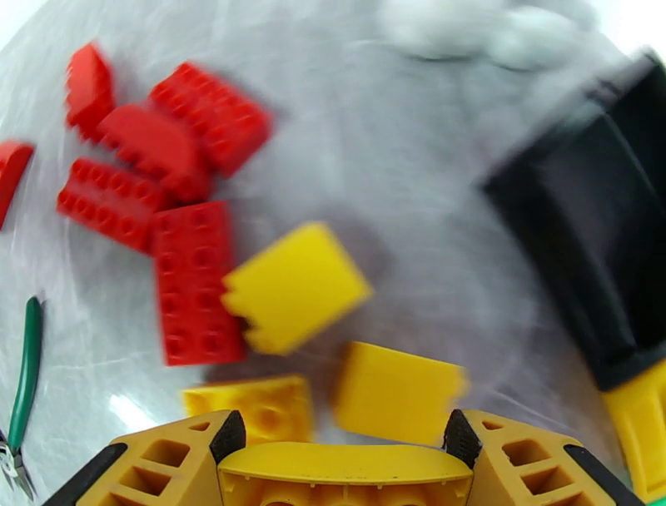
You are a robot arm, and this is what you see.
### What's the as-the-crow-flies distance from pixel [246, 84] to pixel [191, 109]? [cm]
4.2 centimeters

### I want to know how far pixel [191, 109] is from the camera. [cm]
14.1 centimeters

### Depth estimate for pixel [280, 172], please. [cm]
16.0 centimeters

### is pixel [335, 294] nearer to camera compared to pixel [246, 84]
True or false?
true

